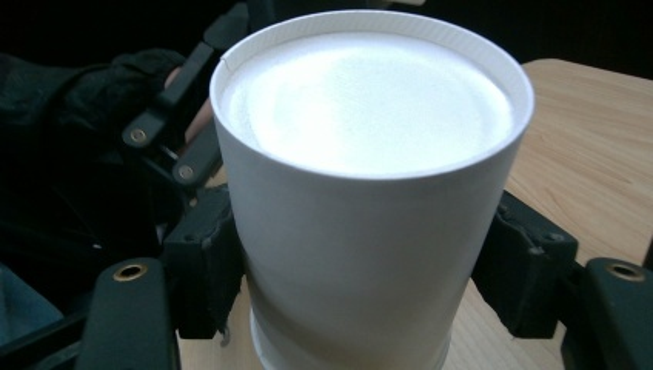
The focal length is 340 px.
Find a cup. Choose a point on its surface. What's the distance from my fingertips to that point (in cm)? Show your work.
Where the fingertips would meet: pixel (352, 204), depth: about 11.2 cm
Cup: pixel (362, 232), depth: about 5.1 cm
Forward = object depth - fingertip depth = 5.1 - 11.2 = -6.1 cm
Right of the fingertips: about -0.3 cm
Down from the fingertips: about 0.1 cm
Distance = sqrt(forward^2 + right^2 + down^2) = sqrt((-6.1)^2 + (-0.3)^2 + 0.1^2) = 6.1 cm
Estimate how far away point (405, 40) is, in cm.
7.2
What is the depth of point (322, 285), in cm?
6.1
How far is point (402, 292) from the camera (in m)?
0.061
